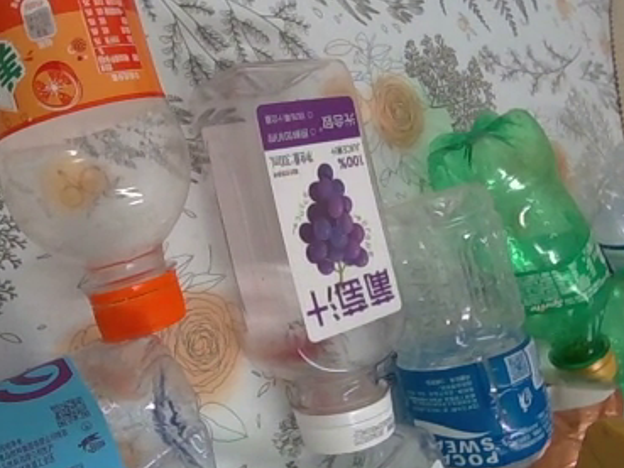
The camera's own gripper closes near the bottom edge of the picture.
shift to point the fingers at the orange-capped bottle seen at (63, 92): 5.3 cm left, 1.9 cm up.
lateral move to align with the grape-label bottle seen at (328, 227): 3.4 cm right.
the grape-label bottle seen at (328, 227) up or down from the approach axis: Down.
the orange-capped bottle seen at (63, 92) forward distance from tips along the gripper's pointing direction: 12.0 cm.
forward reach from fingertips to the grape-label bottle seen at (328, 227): 16.8 cm.
